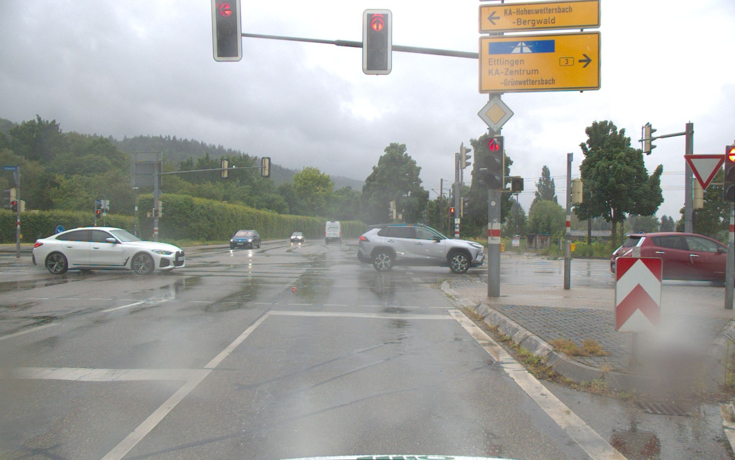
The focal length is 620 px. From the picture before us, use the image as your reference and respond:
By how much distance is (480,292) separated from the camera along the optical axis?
14850mm

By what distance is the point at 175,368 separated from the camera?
22.2ft

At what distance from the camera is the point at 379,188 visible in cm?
5926

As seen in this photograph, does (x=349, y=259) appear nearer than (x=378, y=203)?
Yes

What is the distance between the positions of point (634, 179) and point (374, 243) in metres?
29.1

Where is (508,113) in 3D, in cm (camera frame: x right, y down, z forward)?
(302, -240, 1383)

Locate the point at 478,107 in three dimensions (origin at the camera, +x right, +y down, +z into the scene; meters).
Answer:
(2.36, -2.54, 13.94)

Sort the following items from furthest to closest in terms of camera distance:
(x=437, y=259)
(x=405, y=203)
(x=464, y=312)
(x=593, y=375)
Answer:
(x=405, y=203) → (x=437, y=259) → (x=464, y=312) → (x=593, y=375)

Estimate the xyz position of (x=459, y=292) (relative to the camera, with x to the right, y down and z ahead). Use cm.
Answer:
(210, 153, 1507)

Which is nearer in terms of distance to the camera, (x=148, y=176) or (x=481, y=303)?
(x=481, y=303)

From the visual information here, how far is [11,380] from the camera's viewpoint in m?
6.16

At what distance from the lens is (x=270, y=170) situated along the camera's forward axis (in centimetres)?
4314

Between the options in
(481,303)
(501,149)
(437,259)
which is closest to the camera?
(481,303)

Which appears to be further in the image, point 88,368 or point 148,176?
point 148,176

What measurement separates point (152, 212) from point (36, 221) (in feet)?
30.7

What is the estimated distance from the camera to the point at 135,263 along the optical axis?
19.5 meters

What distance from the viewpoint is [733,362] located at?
7294 millimetres

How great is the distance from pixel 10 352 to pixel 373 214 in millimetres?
62340

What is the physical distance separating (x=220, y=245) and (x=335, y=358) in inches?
2010

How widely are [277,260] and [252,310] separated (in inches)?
732

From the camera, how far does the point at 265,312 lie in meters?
11.2

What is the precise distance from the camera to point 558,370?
21.7 feet

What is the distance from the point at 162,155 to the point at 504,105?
117 ft
